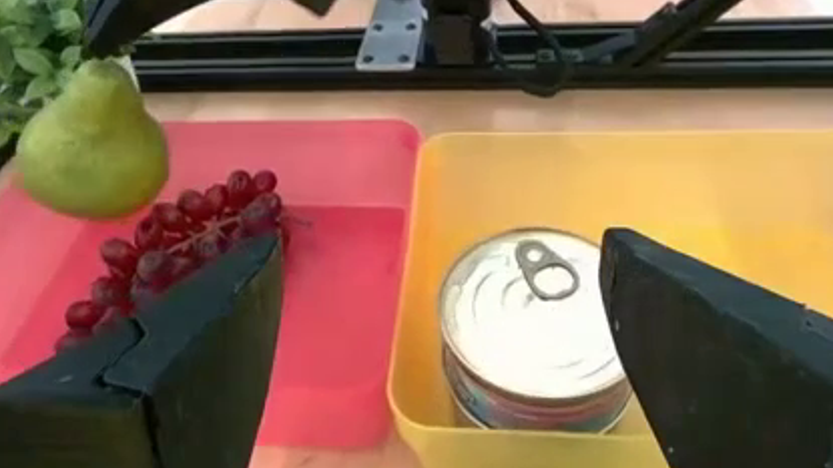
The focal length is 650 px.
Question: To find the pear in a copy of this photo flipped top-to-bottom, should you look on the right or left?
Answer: Left

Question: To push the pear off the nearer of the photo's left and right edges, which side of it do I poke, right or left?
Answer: Right

